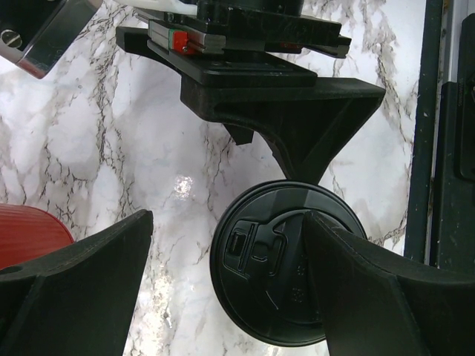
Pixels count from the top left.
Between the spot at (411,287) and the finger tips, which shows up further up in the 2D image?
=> the finger tips
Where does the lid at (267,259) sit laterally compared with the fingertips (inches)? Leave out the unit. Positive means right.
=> 0.8
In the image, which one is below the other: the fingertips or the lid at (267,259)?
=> the lid at (267,259)
